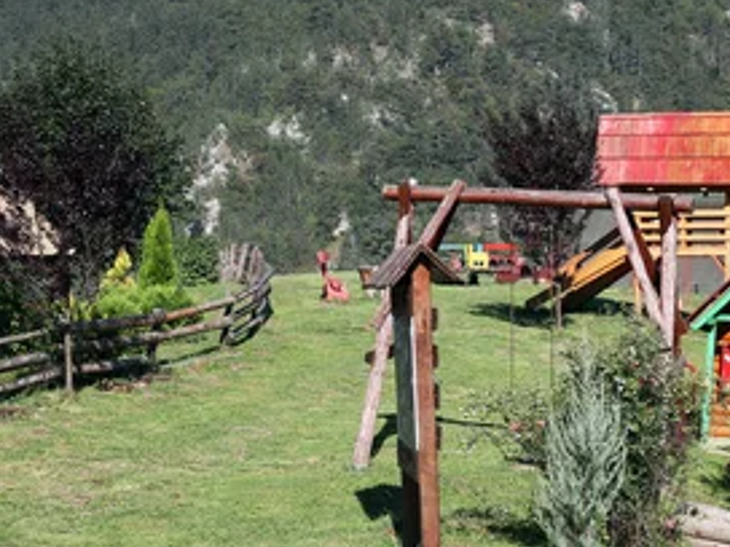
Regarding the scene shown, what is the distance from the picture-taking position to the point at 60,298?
88.6 ft

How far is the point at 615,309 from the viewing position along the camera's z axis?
3885 centimetres

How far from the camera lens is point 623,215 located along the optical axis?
20.7m

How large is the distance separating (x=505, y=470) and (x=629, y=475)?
13.7 feet

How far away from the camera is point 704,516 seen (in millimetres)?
17124

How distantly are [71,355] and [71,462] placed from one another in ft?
17.3

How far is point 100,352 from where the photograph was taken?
2654cm

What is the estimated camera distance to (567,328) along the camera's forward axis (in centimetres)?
3457

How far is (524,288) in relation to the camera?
48.3 meters

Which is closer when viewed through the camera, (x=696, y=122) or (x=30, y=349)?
(x=30, y=349)

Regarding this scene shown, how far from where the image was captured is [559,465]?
573 inches

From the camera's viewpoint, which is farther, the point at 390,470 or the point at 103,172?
the point at 103,172

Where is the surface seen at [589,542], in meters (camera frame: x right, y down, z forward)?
(2.13, 2.56, 14.42)

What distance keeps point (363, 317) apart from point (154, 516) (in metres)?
19.7

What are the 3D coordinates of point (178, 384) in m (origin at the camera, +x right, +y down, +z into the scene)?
(-3.36, 2.00, 26.84)

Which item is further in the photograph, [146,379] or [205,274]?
[205,274]

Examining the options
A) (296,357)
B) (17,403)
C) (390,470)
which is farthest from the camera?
(296,357)

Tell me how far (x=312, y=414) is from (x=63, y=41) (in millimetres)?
28818

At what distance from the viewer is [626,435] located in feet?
51.9

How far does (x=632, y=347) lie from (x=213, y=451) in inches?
299

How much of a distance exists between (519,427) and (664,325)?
440cm

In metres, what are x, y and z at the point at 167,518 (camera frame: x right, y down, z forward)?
(-2.27, 2.82, 17.22)

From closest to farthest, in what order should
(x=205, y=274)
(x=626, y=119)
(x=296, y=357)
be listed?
(x=296, y=357), (x=626, y=119), (x=205, y=274)
